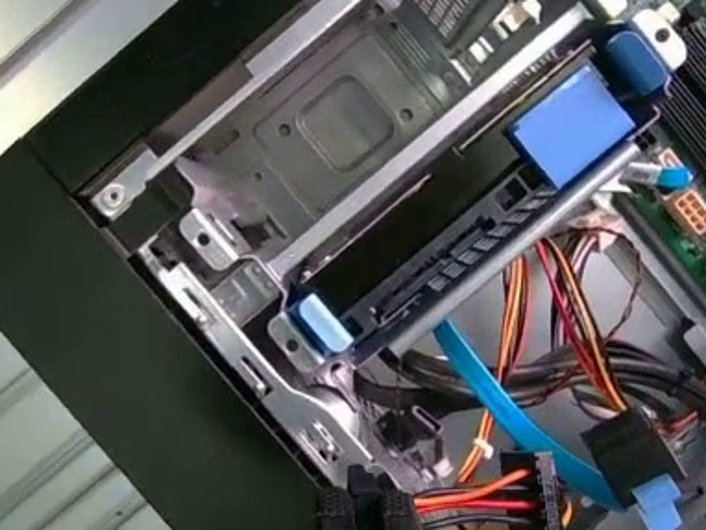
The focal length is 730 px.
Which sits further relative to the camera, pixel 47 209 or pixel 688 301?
pixel 688 301

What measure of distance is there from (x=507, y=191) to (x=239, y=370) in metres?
0.085

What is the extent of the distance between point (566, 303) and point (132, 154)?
0.597 ft

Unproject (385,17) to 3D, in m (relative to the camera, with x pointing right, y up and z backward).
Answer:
(0.015, 0.115, -0.335)

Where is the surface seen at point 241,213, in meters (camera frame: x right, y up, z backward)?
(-0.036, 0.017, -0.236)

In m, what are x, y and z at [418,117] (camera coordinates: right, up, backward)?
(0.030, 0.069, -0.338)

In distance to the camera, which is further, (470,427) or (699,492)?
(470,427)

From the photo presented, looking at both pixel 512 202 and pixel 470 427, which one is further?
pixel 470 427

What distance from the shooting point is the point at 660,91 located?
187 mm

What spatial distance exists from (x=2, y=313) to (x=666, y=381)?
0.248m

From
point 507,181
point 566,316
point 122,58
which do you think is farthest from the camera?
point 566,316

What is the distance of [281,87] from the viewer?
335mm

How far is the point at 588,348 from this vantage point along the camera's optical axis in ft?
0.931

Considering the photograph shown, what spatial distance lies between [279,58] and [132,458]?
10.4 cm

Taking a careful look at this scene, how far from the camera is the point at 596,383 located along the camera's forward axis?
28.6 centimetres

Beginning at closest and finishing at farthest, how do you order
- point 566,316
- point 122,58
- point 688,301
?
1. point 122,58
2. point 566,316
3. point 688,301

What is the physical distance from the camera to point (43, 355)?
175 millimetres

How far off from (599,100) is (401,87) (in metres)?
0.160

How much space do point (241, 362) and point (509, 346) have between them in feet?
0.451

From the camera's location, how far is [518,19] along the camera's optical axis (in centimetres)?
23.7

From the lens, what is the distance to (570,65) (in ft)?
0.625

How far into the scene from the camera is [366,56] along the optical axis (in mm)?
336

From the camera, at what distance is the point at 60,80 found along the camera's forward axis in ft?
1.112
